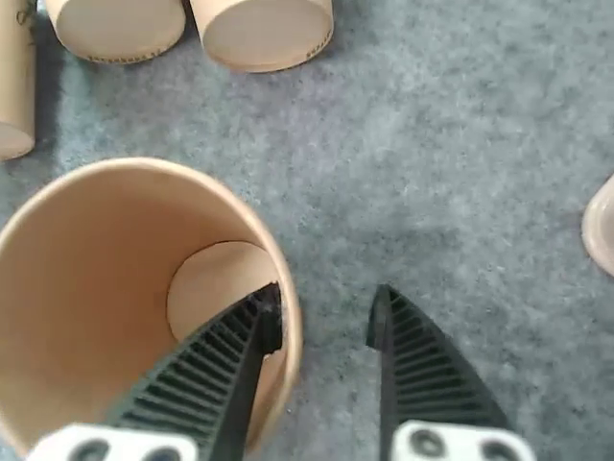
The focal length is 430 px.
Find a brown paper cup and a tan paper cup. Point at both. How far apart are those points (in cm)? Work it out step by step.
Brown paper cup: pixel (17, 57), depth ≈ 19.4 cm
Tan paper cup: pixel (252, 36), depth ≈ 18.3 cm
Offset in the image plane ≈ 10.6 cm
Depth offset = 19.4 - 18.3 = 1.1 cm
Total distance = √(offset in the image plane² + depth offset²) = √(10.6² + 1.1²) = 10.7 cm
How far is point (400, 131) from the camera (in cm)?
20.0
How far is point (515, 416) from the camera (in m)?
0.168
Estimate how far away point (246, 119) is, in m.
0.214
